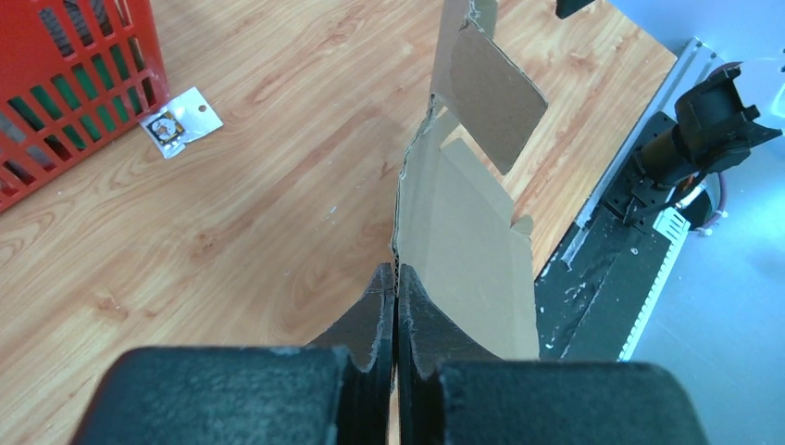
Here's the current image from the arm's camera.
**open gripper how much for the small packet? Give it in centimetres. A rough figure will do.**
6 centimetres

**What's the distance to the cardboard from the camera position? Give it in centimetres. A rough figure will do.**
37 centimetres

